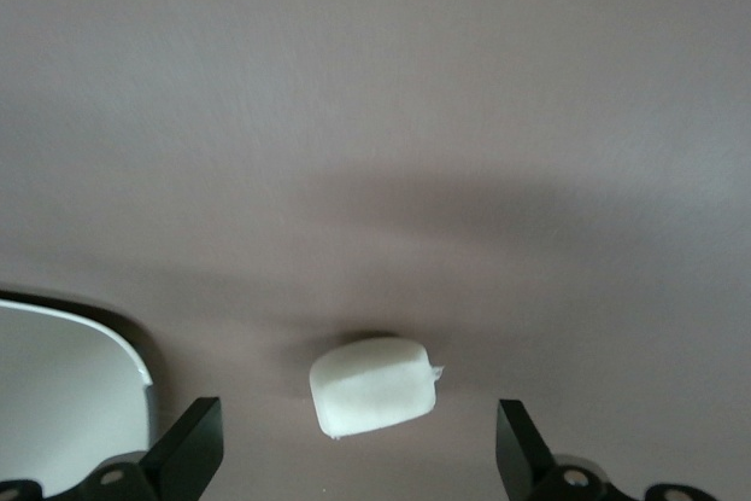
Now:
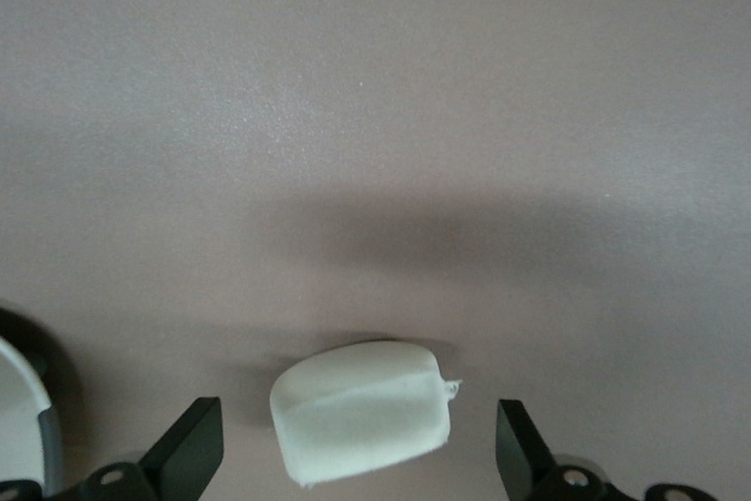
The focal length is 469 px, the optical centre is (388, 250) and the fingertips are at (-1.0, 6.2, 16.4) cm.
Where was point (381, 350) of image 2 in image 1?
[387, 344]
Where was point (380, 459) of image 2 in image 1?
[386, 420]
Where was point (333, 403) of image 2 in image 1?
[354, 382]
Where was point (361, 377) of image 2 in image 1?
[373, 363]
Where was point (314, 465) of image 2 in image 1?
[341, 424]
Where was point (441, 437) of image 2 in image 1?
[429, 406]
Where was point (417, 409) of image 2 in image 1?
[412, 387]
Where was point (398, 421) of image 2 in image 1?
[398, 395]
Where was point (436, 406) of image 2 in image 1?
[426, 384]
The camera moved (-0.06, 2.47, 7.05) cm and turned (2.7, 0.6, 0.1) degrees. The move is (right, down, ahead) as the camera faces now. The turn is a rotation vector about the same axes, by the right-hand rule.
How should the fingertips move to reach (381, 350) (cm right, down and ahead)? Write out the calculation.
In image 1: (387, 344)
Lens distortion: small
With the camera's turn undone = (387, 344) rotated by (-2.7, -0.6, -0.1) degrees = (382, 367)
Shift in y = 367 - 350 = 17 px
Pixels from centre = 367 - 250 = 117 px
Depth = (focal length * move down - pixels from centre * move ahead) / shift = (469 * 2.47 - 117 * 7.05) / 17 = (1158.43 - 824.85) / 17 = 333.58 / 17 = 19.6 cm
Right of the camera = (x - centre x) * depth / focal length = (381 - 388) * 19.6 / 469 = -0.3 cm
Down from the camera = (y - centre y) * depth / focal length = (350 - 250) * 19.6 / 469 = 4.2 cm
Offset = (right, down, depth) - fingertips = (-0.3, 4.2, 19.6) - (-1.0, 6.2, 16.4) = (0.7, -2.0, 3.2) cm
Between the fingers? no
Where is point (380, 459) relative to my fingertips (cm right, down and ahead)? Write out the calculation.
In image 1: (386, 420)
Lens distortion: small, but the point shifts too little to triangulate reliably
Depth by eye ≈ 16.7 cm
Right of the camera = (x - centre x) * depth / focal length = (380 - 388) * 16.7 / 469 = -0.3 cm
Down from the camera = (y - centre y) * depth / focal length = (459 - 250) * 16.7 / 469 = 7.4 cm
Offset = (right, down, depth) - fingertips = (-0.3, 7.4, 16.7) - (-1.0, 6.2, 16.4) = (0.7, 1.2, 0.3) cm
Between the fingers? maybe
